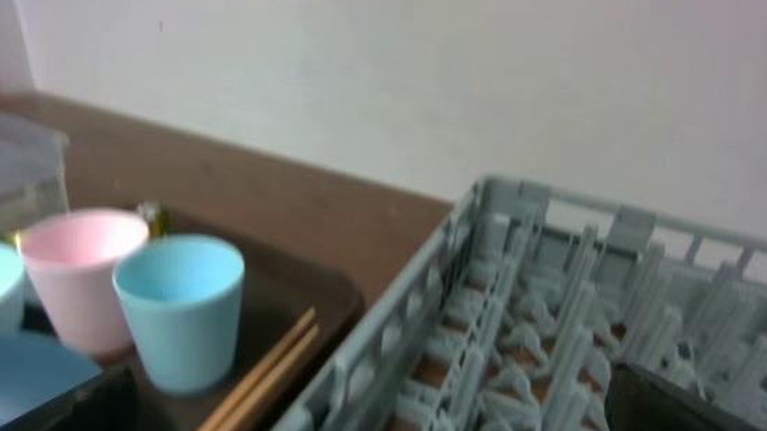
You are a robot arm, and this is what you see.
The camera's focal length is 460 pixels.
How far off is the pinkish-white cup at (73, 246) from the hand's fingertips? 12.3 inches
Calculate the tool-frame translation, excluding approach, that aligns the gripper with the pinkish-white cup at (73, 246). 8.5 inches left; 2.7 inches down
